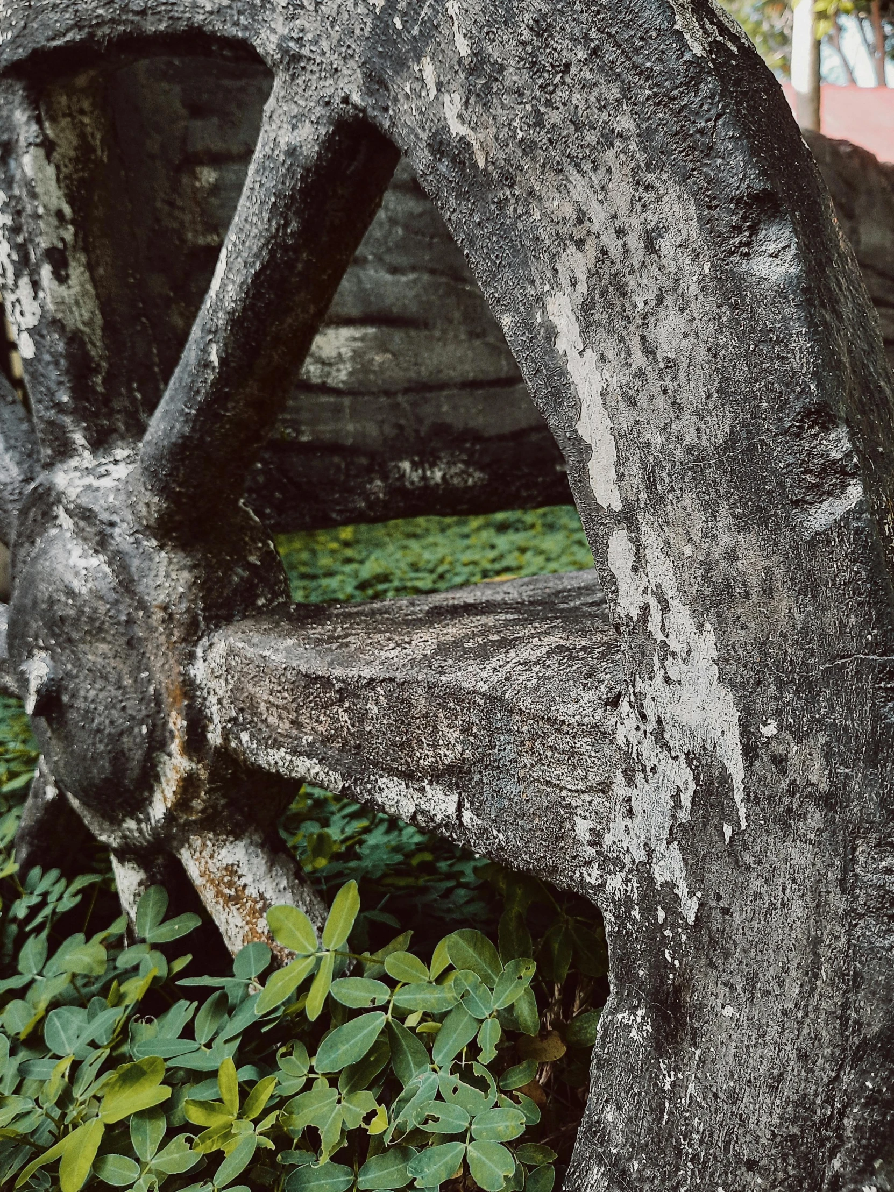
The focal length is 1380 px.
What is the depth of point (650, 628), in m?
0.661
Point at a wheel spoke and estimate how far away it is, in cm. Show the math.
Pixel: (263, 302)
Opposite edges: (174, 516), (339, 123)
Apparent span = sqrt((339 - 174)**2 + (516 - 123)**2) = 426 px
True span ~ 26.0 cm
Distance from the camera = focal length * true span / apparent span = 1380 * 26.0 / 426 = 84.2 cm
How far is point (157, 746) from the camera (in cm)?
94.9
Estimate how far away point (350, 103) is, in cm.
75.1
